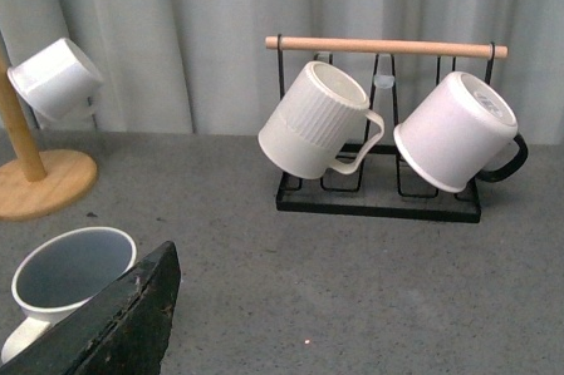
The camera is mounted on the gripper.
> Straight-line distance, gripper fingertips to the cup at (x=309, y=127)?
around 0.384 meters
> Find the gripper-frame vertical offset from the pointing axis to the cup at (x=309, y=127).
0.159 meters down
